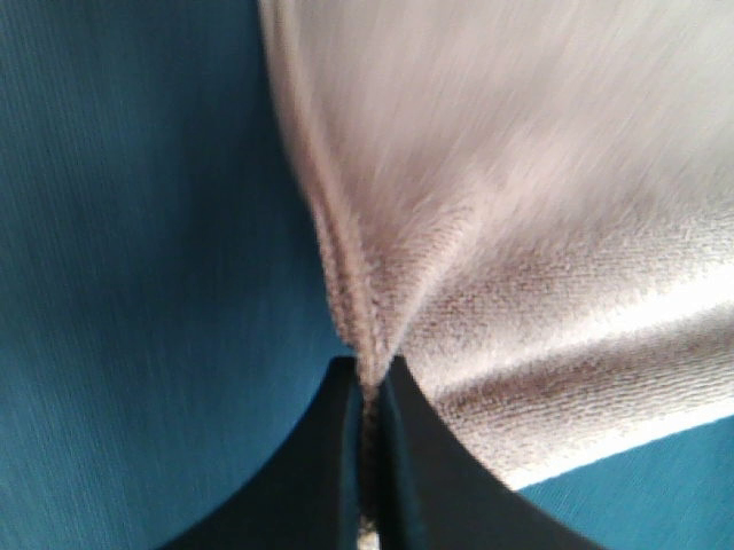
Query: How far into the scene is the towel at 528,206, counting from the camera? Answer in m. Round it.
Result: The towel at 528,206 sits about 0.16 metres away.
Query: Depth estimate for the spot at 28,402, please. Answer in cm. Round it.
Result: Its depth is about 15 centimetres.
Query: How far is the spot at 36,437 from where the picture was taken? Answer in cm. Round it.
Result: Estimated at 15 centimetres.
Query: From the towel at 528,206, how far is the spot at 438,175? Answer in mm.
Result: Estimated: 29 millimetres.
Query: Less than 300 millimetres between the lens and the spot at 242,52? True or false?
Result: true
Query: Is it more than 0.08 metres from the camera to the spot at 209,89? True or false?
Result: true
